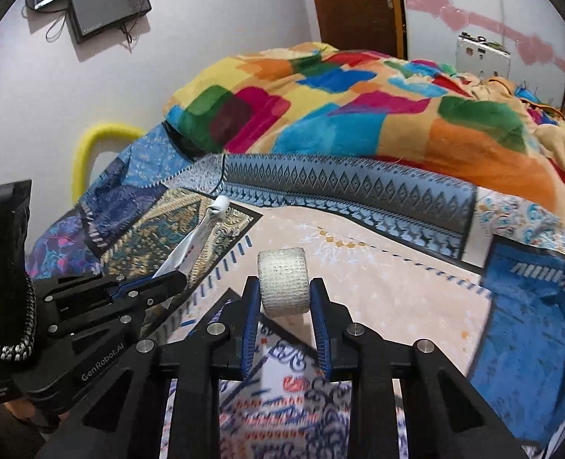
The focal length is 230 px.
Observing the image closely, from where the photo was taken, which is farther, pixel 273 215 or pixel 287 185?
pixel 287 185

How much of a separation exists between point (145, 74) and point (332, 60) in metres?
0.915

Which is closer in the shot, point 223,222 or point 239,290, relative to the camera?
point 239,290

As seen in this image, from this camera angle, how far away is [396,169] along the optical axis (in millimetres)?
219

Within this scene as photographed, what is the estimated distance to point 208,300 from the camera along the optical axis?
17.7 centimetres

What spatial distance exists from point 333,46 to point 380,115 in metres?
2.462

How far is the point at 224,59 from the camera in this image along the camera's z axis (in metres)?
0.497

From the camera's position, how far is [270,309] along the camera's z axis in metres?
0.119

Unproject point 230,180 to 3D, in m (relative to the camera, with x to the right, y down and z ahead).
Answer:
(-0.094, -0.089, 0.407)

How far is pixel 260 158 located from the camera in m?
0.349

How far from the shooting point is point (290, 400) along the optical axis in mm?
120

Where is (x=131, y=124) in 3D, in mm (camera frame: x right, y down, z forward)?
(-726, -501, 867)

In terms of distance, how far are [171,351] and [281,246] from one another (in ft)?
0.451

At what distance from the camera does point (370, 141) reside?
231mm

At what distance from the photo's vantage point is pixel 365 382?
0.169 ft

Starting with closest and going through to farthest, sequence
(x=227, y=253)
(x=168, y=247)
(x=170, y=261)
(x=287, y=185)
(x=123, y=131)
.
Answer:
(x=170, y=261)
(x=227, y=253)
(x=168, y=247)
(x=287, y=185)
(x=123, y=131)

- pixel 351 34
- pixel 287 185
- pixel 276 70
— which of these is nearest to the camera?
pixel 287 185

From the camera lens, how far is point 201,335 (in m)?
0.073

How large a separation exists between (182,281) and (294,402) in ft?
0.380

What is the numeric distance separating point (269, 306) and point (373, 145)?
0.203 m

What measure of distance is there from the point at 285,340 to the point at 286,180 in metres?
0.219

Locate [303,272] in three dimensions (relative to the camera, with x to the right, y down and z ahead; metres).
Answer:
(0.010, 0.022, 0.117)

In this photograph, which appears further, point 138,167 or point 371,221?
point 138,167
